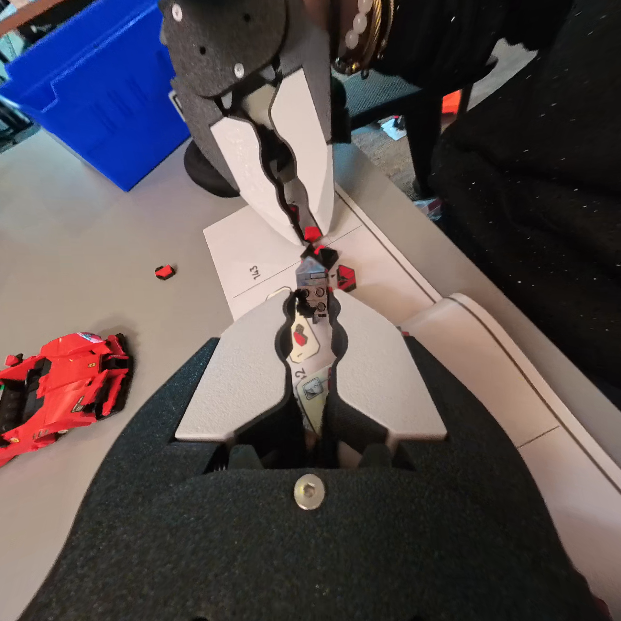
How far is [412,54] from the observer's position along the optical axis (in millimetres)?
228

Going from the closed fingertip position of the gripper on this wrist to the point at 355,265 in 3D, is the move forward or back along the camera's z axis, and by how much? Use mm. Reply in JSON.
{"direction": "forward", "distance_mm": 40}

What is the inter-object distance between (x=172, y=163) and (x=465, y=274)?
350 millimetres

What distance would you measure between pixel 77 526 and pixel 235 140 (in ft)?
0.62

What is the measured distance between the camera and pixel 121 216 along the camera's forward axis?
298 mm

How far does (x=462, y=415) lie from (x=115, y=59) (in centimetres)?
39.2

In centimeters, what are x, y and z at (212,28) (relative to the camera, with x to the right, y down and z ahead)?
(-5.4, -15.5, 14.3)

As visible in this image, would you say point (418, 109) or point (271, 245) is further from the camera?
point (418, 109)

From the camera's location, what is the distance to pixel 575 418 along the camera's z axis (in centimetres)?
11.6

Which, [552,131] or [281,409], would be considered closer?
[281,409]

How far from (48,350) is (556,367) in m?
0.32

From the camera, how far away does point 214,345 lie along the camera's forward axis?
0.301 feet

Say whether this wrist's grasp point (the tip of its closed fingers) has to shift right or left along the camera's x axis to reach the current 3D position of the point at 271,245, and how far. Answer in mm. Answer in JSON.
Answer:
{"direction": "left", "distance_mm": 32}

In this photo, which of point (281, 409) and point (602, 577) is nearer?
point (281, 409)

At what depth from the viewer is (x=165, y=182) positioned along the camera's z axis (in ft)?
1.00

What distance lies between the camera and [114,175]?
29.8 centimetres

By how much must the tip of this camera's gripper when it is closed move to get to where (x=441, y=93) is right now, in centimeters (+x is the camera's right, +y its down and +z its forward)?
(16.0, -25.6, 17.4)

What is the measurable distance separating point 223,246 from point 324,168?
114 mm

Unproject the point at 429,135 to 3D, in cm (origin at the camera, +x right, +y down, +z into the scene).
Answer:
(17.9, -26.4, 39.3)

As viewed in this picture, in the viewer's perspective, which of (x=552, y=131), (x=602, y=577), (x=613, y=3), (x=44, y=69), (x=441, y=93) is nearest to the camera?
(x=602, y=577)

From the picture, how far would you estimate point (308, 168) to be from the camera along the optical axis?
16.6cm

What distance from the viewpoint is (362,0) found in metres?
0.18

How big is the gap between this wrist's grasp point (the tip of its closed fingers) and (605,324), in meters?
0.19

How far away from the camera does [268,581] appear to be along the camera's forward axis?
4.0 centimetres

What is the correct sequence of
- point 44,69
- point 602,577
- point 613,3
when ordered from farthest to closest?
1. point 44,69
2. point 613,3
3. point 602,577

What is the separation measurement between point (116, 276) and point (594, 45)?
37.8 cm

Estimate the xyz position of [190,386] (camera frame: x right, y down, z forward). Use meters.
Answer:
(-0.035, 0.022, 0.076)
